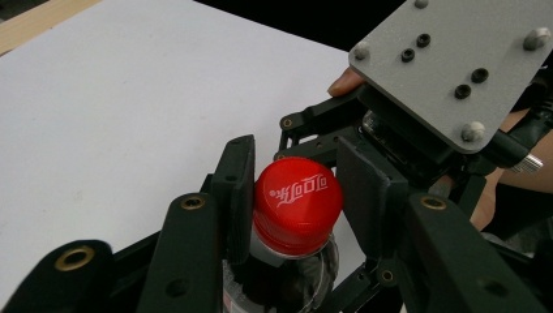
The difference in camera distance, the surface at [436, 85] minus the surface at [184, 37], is -34.0 cm.
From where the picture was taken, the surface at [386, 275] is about 13.7 cm away.
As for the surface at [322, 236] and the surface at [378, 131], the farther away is the surface at [378, 131].
